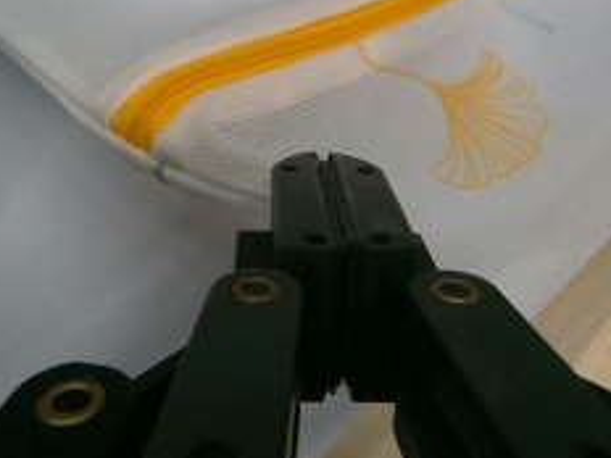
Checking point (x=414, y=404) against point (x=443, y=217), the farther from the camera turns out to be point (x=443, y=217).
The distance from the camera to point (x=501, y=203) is 6 in.
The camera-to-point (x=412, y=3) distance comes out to 7 in.
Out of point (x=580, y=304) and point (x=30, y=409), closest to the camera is point (x=30, y=409).
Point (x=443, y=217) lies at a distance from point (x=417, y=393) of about 3 in.
